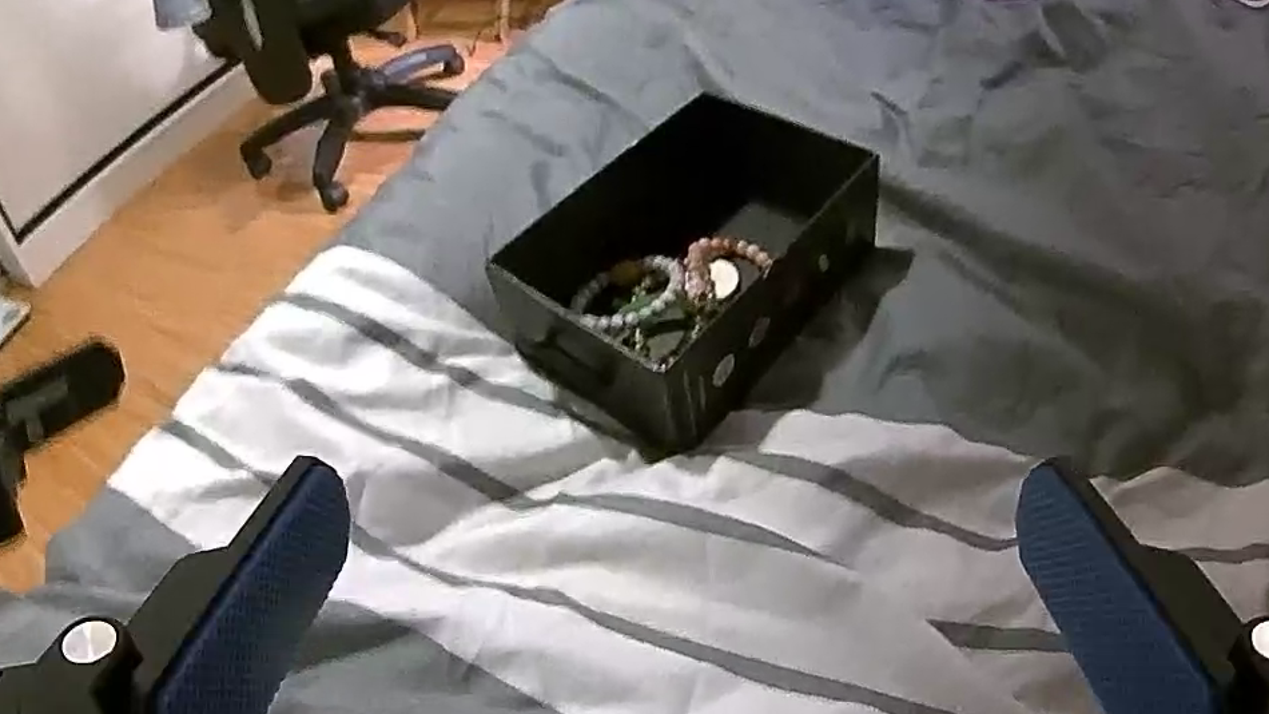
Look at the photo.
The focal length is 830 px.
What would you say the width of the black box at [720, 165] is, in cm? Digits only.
13.5
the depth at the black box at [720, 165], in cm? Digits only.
50.0
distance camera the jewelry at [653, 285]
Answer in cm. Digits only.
45.5
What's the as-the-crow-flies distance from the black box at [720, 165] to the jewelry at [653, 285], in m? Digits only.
0.092
